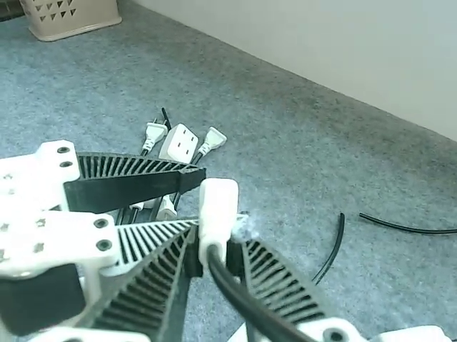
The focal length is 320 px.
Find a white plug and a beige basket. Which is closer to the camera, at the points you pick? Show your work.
White plug: at (218, 206), depth ~ 12.2 cm
Beige basket: at (72, 14), depth ~ 48.3 cm
Comparison: 12.2 < 48.3
Closer: white plug
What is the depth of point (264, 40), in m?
0.522
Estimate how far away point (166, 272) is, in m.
0.098
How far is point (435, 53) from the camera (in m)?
0.377
